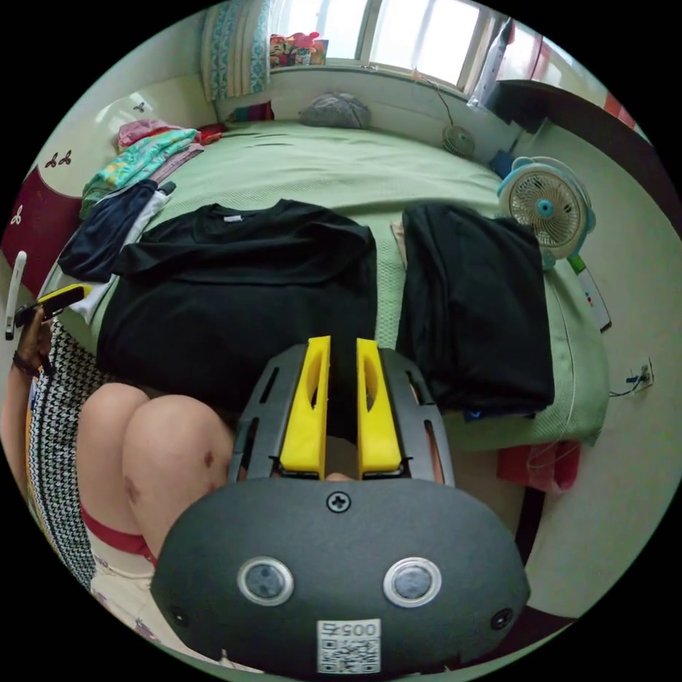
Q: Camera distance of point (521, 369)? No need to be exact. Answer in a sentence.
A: The distance between the lens and point (521, 369) is 180 mm.
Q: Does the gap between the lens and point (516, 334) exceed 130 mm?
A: Yes.
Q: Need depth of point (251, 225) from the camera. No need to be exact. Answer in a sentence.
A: Point (251, 225) sits 303 mm from the camera.
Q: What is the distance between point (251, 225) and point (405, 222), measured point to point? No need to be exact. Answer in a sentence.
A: The segment joining point (251, 225) and point (405, 222) has a length of 257 mm.
